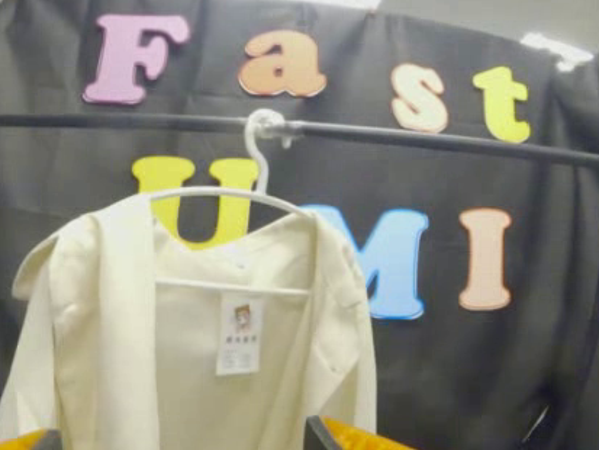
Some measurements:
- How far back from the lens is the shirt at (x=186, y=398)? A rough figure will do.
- Roughly 444 millimeters.
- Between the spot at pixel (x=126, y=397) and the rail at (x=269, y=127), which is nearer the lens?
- It's the spot at pixel (x=126, y=397).
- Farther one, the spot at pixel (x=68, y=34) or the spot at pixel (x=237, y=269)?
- That's the spot at pixel (x=68, y=34).
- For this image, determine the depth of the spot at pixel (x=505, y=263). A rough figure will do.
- Around 1072 millimeters.
